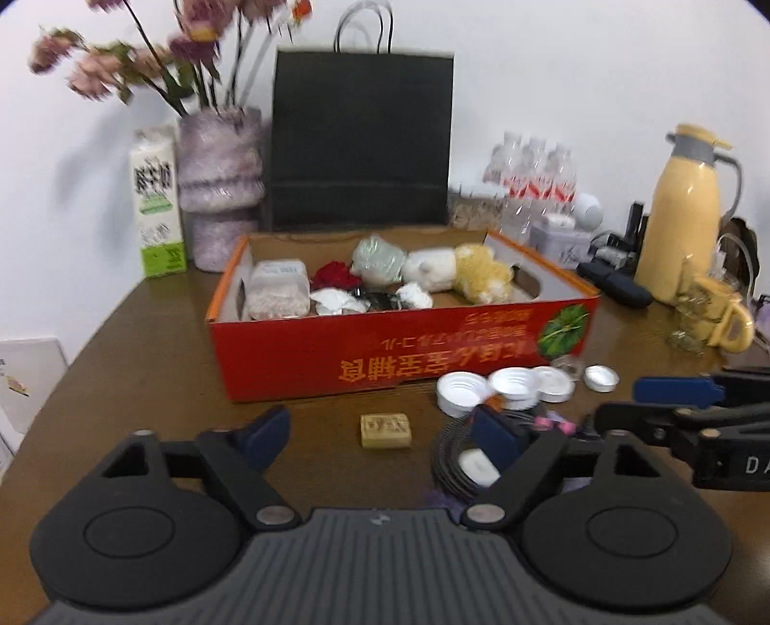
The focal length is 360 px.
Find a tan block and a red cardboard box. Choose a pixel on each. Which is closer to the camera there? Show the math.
Tan block: at (386, 431), depth ~ 22.5 cm
Red cardboard box: at (385, 351), depth ~ 25.4 cm
Comparison: 22.5 < 25.4
Answer: tan block
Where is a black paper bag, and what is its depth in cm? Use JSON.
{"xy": [361, 139], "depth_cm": 44.9}
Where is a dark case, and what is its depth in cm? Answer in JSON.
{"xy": [615, 283], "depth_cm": 46.0}
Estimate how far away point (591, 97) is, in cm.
55.4
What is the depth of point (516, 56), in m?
0.500
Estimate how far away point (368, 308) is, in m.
0.381
